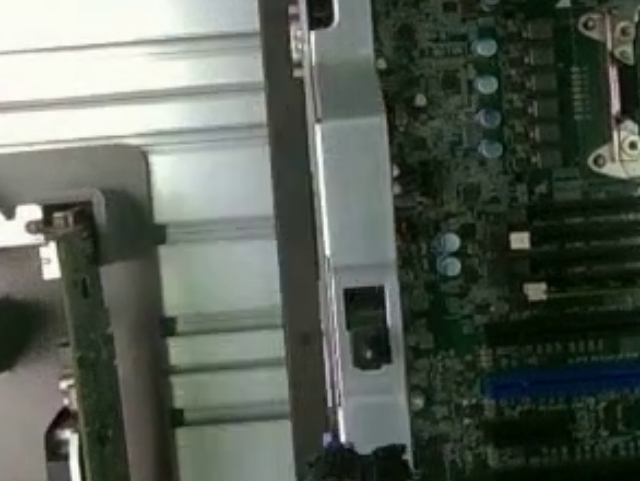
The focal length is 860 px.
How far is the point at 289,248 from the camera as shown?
0.355 m

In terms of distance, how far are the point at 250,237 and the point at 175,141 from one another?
5.2 centimetres

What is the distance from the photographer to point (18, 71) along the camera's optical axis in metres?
0.367

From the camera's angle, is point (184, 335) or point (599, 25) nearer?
point (599, 25)

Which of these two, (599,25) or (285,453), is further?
(285,453)

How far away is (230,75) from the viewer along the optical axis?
1.204 feet

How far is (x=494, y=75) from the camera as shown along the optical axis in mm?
349

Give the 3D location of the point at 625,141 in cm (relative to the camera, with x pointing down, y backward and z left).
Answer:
(-4.1, -34.8, -12.4)

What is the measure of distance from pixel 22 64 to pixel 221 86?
0.086 m

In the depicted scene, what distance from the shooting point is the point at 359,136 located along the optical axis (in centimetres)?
20.1

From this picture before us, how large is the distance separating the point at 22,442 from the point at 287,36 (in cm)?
20.5

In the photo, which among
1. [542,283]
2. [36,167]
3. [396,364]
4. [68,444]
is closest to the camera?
[396,364]

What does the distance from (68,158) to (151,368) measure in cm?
9.6

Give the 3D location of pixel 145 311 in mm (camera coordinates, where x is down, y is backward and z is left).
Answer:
(30, -369, 75)

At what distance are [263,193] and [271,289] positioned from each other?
4.2 cm

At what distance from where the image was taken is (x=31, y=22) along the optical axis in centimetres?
36.6

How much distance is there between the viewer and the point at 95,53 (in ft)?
1.203

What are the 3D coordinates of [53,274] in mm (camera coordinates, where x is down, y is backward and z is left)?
(11, -287, 89)

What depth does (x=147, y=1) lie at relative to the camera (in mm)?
365

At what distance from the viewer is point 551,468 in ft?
1.176

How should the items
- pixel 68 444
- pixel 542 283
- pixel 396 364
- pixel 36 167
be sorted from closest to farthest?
pixel 396 364 → pixel 68 444 → pixel 542 283 → pixel 36 167

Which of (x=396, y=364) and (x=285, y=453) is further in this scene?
(x=285, y=453)

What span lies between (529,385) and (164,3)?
22.2 cm
